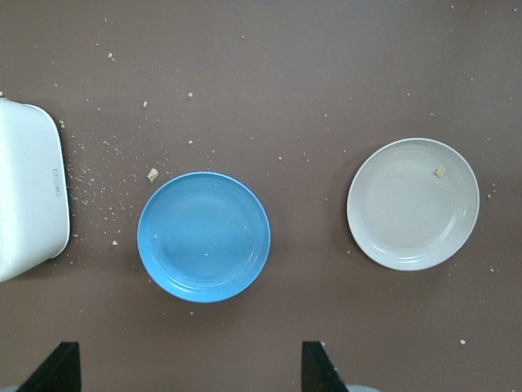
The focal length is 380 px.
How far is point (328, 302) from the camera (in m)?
0.599
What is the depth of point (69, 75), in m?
0.553
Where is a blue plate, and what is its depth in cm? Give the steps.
Location: (204, 235)
Endpoints: (137, 237), (270, 237)
Span in pixels = 270 - 137 = 133 px
Real span ≈ 19.9 cm
Distance from the camera = focal length * real span / span in pixels = 380 * 19.9 / 133 = 56.9 cm
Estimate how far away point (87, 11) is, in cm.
54.2
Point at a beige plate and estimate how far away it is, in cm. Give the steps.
Location: (412, 204)
Endpoints: (346, 204), (479, 204)
Span in pixels = 479 - 346 = 133 px
Real span ≈ 20.0 cm
Distance from the camera = focal length * real span / span in pixels = 380 * 20.0 / 133 = 57.1 cm
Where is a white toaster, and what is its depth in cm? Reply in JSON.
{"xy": [19, 189], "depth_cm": 43.5}
